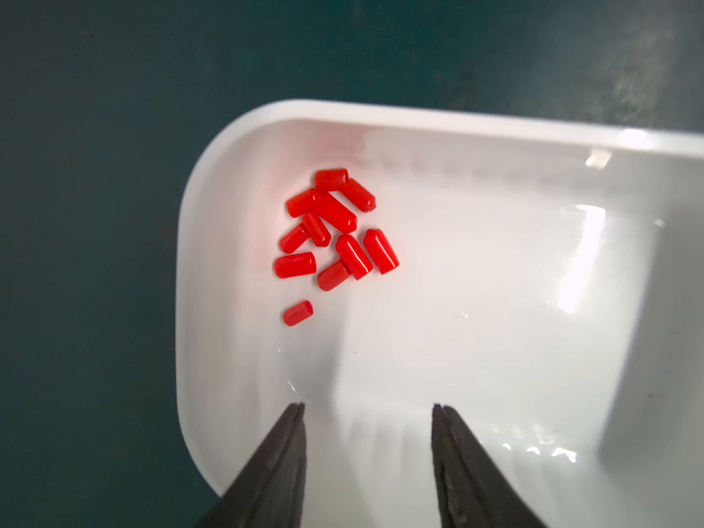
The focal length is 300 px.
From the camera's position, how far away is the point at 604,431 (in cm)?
15.5

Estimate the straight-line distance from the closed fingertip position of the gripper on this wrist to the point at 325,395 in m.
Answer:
0.096

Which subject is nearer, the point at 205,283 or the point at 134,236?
the point at 205,283

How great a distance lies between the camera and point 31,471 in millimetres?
248

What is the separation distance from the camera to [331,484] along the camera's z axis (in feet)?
0.497

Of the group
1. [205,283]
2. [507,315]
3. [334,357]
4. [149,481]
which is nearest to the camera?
[205,283]

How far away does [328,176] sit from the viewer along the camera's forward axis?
15.7cm

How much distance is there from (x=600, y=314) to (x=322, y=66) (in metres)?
0.191

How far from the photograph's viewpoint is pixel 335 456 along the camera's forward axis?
0.165 meters

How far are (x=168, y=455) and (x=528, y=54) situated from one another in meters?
0.319

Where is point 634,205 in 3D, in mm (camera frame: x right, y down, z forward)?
(139, -27, 134)

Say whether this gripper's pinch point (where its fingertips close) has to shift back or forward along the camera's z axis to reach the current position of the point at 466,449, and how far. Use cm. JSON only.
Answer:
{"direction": "back", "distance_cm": 2.4}

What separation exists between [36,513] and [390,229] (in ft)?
1.145

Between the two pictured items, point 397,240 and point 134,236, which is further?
point 134,236

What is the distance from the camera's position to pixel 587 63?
0.433 ft

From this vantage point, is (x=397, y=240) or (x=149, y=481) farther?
(x=149, y=481)

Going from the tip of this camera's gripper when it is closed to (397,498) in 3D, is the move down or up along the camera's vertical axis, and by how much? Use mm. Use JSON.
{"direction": "down", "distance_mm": 67}

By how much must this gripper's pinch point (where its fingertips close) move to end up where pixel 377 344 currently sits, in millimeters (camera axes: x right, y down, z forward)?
(9, -5, 78)

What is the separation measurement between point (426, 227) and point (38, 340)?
0.277 meters

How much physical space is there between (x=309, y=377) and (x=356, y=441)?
0.044m

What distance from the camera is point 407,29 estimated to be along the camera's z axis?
0.146m

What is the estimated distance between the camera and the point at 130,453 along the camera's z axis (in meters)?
0.226

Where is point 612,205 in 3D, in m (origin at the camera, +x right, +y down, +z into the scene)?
(0.129, -0.027, 0.136)

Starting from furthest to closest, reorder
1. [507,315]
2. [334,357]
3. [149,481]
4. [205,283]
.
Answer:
[149,481]
[334,357]
[507,315]
[205,283]

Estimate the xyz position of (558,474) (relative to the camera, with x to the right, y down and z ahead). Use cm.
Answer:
(11.7, 11.1, 16.0)

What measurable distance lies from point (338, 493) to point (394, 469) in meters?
0.035

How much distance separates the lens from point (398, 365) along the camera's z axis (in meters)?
0.173
